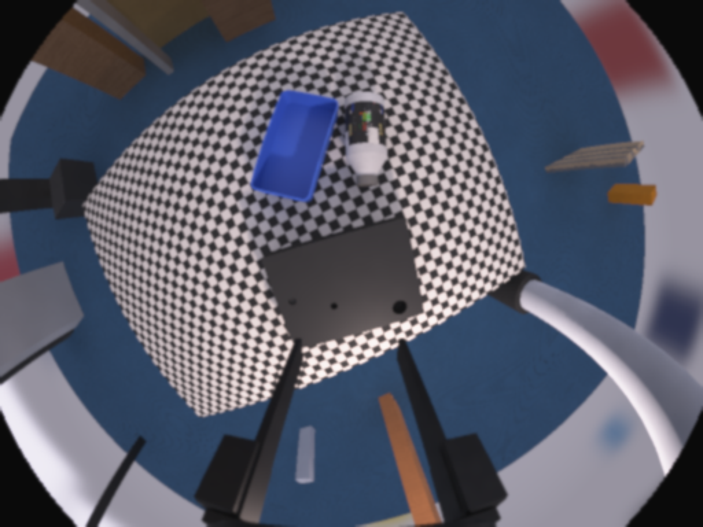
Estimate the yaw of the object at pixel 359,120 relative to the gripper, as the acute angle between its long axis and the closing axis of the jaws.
approx. 89°
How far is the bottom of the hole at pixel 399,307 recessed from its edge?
approx. 2 centimeters
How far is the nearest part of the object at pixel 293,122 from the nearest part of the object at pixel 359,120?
approx. 1 centimeter
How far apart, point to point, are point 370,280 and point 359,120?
approx. 22 centimeters
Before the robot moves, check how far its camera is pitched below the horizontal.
approx. 77°
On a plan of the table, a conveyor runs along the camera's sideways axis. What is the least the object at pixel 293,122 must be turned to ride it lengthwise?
approx. 74°
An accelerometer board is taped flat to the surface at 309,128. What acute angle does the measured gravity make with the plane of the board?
approx. 90°
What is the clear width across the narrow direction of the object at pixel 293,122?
approx. 8 centimeters
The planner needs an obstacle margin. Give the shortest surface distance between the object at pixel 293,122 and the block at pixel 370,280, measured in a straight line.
approx. 6 centimeters
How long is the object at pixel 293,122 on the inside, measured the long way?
approx. 15 centimeters
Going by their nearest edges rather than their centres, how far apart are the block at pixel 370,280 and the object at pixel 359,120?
approx. 5 centimeters
